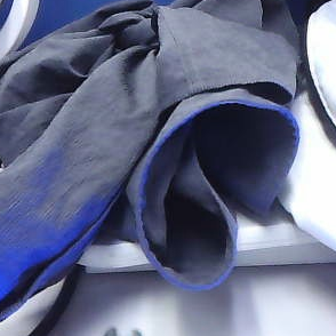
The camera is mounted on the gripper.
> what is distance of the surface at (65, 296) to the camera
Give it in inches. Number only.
13.3
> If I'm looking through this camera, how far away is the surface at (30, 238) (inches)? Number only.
10.1
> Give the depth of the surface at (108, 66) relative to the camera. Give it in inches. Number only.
13.4
